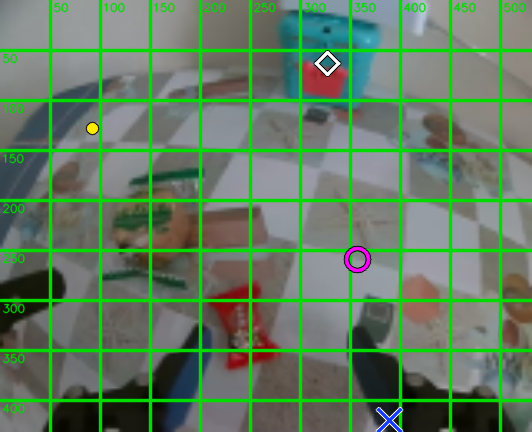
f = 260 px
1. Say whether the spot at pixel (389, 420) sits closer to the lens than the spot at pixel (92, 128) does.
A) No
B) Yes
B
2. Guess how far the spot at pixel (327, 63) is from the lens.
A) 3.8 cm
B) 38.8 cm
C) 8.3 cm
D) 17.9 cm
D
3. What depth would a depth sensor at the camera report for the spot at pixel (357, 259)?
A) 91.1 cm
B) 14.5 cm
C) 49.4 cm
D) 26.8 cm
B
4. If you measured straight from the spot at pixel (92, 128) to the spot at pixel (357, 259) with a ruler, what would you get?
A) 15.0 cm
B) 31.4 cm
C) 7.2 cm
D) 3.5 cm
B
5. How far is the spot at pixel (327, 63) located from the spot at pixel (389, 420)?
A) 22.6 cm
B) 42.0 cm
A
